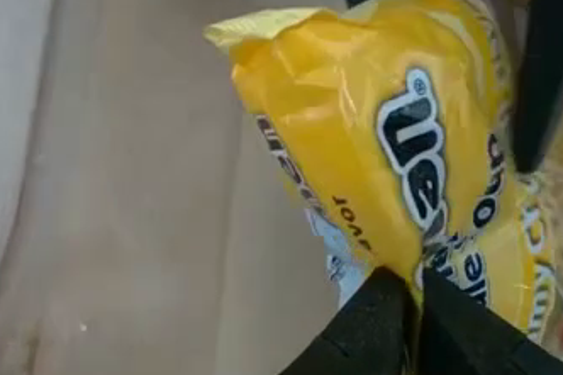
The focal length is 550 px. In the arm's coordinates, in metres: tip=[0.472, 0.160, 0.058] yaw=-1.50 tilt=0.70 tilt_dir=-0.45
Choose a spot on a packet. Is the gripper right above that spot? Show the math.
Packet: at (375, 85)
Going straight down, the gripper lands at: (310, 302)
Error right in the picture ≈ -0.017 m, ignoring height (the point only appears right of the landing spot because of the viewpoint)
Error up in the picture ≈ 0.030 m
Picture right, in the arm's axes = (cos(yaw), sin(yaw)) = (cos(-1.50), sin(-1.50)) = (0.071, -0.997)
Picture up, in the arm's axes = (-sin(yaw), cos(yaw)) = (0.997, 0.071)
Move = error right × picture right + error up × picture up = -0.017 × (0.071, -0.997) + 0.030 × (0.997, 0.071) = (0.029, 0.019) m
Target = tip + move = (0.472, 0.160) + (0.029, 0.019) = (0.501, 0.179) m
Length of the move = √(0.029² + 0.019²) = 0.035 m
Lined up (within 0.02 m)? 0.035 ≥ 0.02, so no
